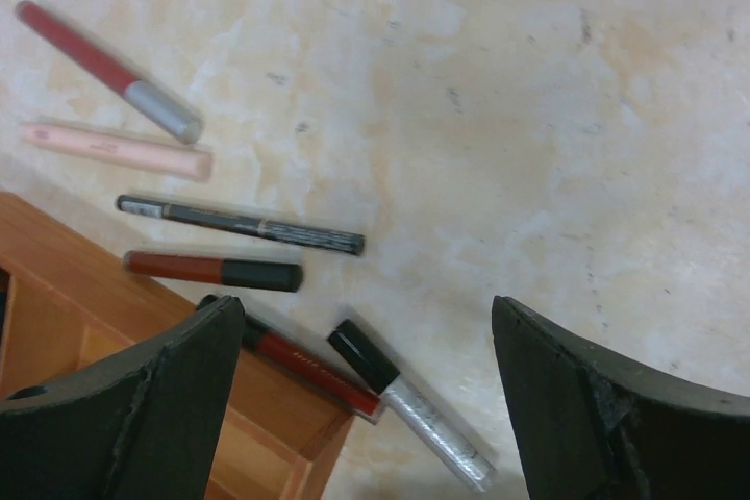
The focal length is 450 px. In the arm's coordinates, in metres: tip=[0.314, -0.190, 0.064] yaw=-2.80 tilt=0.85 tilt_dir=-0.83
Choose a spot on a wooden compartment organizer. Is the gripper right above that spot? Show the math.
Wooden compartment organizer: pixel (83, 309)
Going straight down, the gripper lands at: (411, 284)
Error right in the picture ~ -0.135 m
Error up in the picture ~ -0.013 m
Picture right, in the arm's axes = (cos(yaw), sin(yaw)) = (cos(-2.80), sin(-2.80)) = (-0.942, -0.335)
Picture up, in the arm's axes = (-sin(yaw), cos(yaw)) = (0.335, -0.942)
Move = error right * picture right + error up * picture up = -0.135 * (-0.942, -0.335) + (-0.013) * (0.335, -0.942) = (0.123, 0.057) m
Goal = tip + move = (0.314, -0.190) + (0.123, 0.057) = (0.437, -0.133) m
Distance to move = sqrt(0.123**2 + 0.057**2) = 0.136 m
Lined up (within 0.02 m)? 0.136 >= 0.02, so no
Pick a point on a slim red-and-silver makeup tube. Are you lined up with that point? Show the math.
Slim red-and-silver makeup tube: pixel (142, 94)
Going straight down, the gripper lands at: (411, 284)
Error right in the picture ~ -0.132 m
Error up in the picture ~ 0.087 m
Picture right, in the arm's axes = (cos(yaw), sin(yaw)) = (cos(-2.80), sin(-2.80)) = (-0.942, -0.335)
Picture up, in the arm's axes = (-sin(yaw), cos(yaw)) = (0.335, -0.942)
Move = error right * picture right + error up * picture up = -0.132 * (-0.942, -0.335) + 0.087 * (0.335, -0.942) = (0.153, -0.038) m
Goal = tip + move = (0.314, -0.190) + (0.153, -0.038) = (0.467, -0.228) m
Distance to move = sqrt(0.153**2 + (-0.038)**2) = 0.158 m
Lined up (within 0.02 m)? 0.158 >= 0.02, so no
